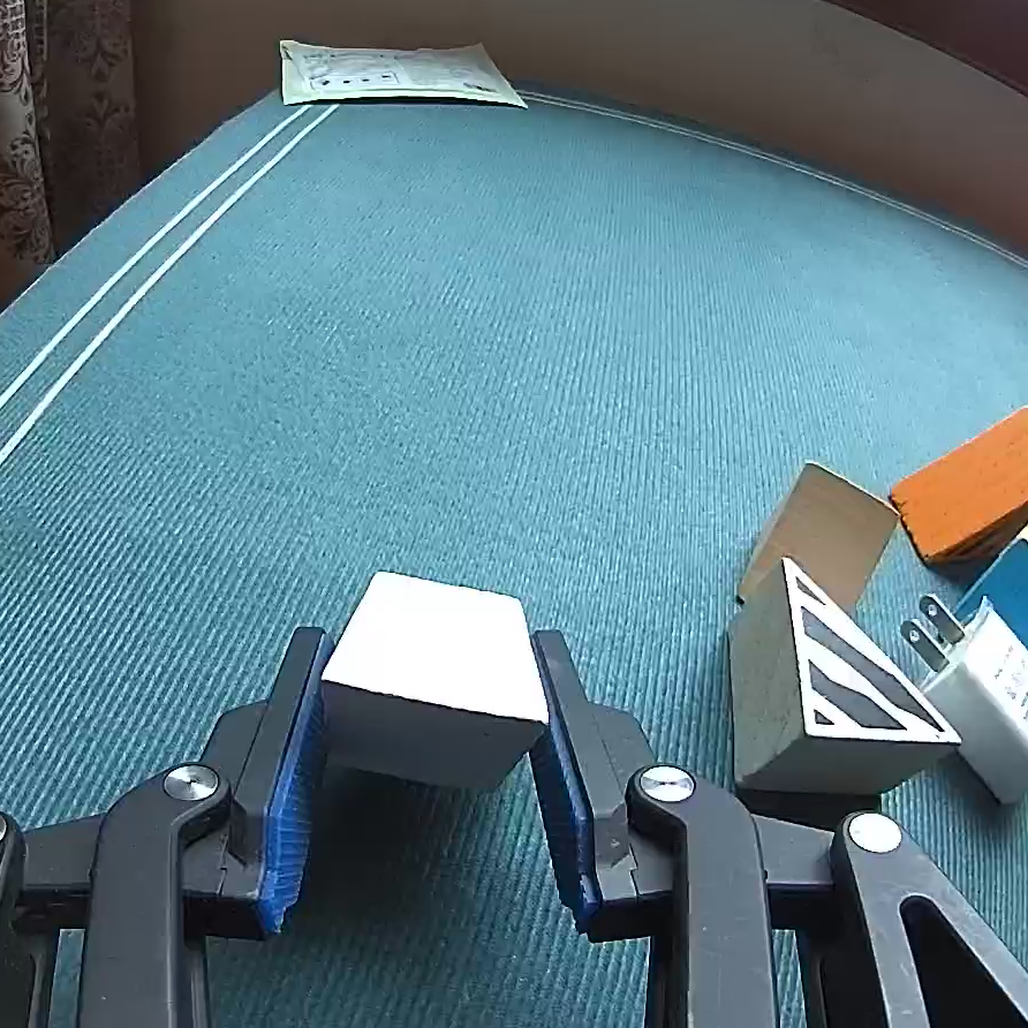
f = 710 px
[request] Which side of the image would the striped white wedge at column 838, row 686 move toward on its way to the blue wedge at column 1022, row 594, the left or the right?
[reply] right
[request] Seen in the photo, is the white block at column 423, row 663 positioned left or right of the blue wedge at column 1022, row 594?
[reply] left
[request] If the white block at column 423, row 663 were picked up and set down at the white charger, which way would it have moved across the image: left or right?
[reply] right
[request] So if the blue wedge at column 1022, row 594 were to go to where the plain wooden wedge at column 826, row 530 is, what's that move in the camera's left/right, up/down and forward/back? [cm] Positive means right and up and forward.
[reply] -6.8, 2.0, 1.1
